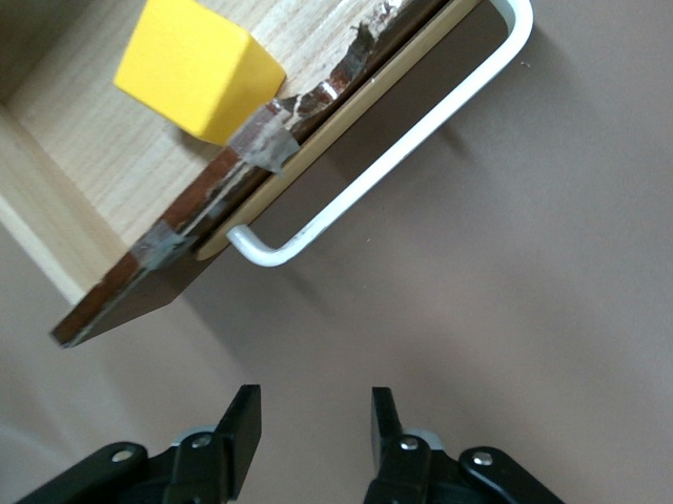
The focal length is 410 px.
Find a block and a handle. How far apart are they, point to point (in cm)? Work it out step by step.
Block: pixel (192, 65), depth ~ 17.4 cm
Handle: pixel (311, 231), depth ~ 19.2 cm
Gap across the image ~ 8.7 cm
Depth gap = 19.2 - 17.4 = 1.8 cm
Straight-line distance = sqrt(gap across the image**2 + depth gap**2) = sqrt(8.7**2 + 1.8**2) = 8.9 cm
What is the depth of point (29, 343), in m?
0.416
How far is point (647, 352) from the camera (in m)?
0.297
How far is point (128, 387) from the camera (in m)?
0.395
